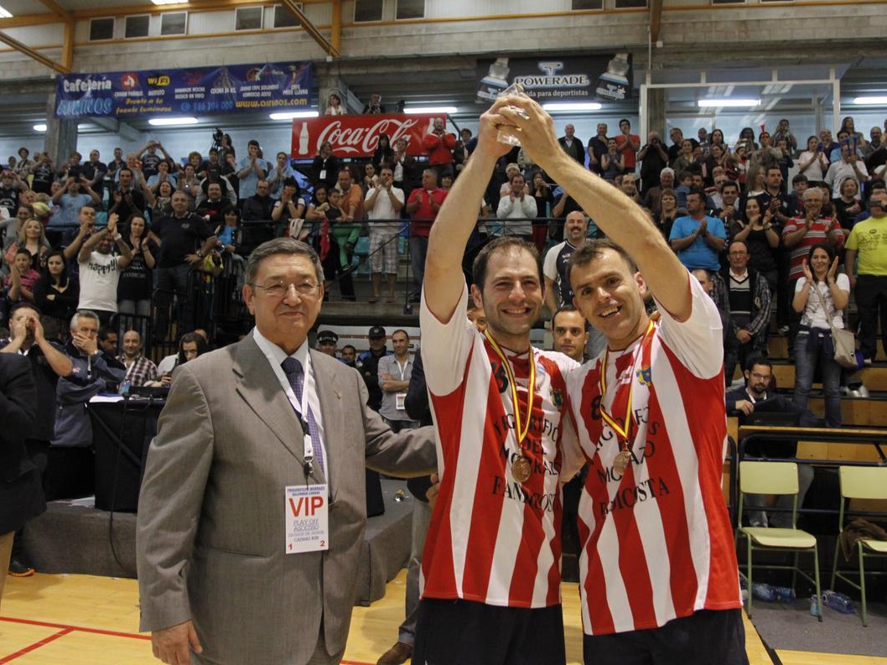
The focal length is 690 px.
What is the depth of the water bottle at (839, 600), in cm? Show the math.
Edges: (822, 595), (855, 609)
True size ≈ 27.8 cm
Apparent size = sqrt((855 - 822)^2 + (609 - 595)^2) = 36 px
Distance = focal length * true size / apparent size = 690 * 27.8 / 36 = 532.8 cm
